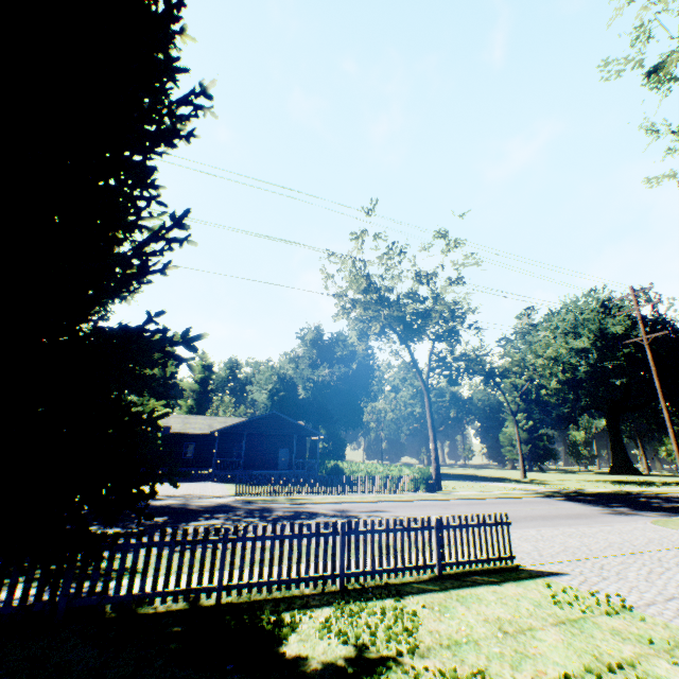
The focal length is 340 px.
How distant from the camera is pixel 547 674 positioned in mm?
4531

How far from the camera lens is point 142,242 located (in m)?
6.91

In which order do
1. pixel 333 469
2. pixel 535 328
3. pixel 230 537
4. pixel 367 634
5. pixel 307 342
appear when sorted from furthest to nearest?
1. pixel 535 328
2. pixel 307 342
3. pixel 333 469
4. pixel 230 537
5. pixel 367 634

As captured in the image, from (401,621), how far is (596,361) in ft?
234

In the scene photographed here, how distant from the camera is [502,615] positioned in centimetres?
617

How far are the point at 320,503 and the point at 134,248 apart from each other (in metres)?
17.1

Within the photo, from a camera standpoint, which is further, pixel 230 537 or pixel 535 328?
pixel 535 328

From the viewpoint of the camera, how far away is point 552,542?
11.4 metres

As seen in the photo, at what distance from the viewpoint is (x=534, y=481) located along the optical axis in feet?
141

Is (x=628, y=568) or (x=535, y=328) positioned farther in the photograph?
(x=535, y=328)

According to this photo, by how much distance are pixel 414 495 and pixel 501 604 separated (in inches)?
693

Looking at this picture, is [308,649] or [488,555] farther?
[488,555]

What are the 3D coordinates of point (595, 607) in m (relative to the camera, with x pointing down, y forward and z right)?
(5.22, 6.61, 4.99)

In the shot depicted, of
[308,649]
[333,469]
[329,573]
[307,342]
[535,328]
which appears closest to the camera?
[308,649]

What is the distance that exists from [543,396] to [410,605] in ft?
164

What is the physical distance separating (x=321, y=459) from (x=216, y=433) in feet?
58.5

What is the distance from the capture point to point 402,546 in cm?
803

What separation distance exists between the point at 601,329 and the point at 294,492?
63016 mm

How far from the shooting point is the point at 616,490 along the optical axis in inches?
1216

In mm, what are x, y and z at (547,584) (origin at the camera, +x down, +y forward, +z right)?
(5484, 7613, 4675)

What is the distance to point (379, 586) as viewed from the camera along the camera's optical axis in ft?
24.2

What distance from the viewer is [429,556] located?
820 centimetres

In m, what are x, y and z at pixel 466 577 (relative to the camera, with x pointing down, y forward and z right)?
(5.67, 8.08, 3.02)
